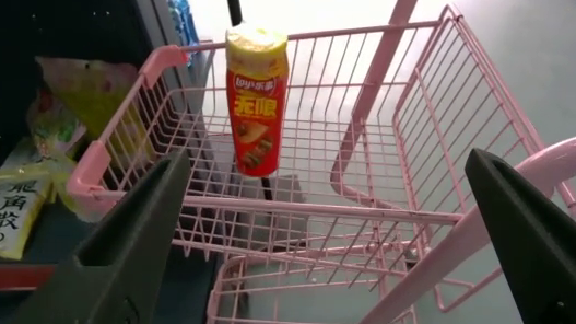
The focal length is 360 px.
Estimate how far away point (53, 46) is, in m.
0.521
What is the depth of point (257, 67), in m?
0.375
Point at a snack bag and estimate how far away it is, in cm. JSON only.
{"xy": [257, 46], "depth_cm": 36.6}
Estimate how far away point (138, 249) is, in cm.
8.4
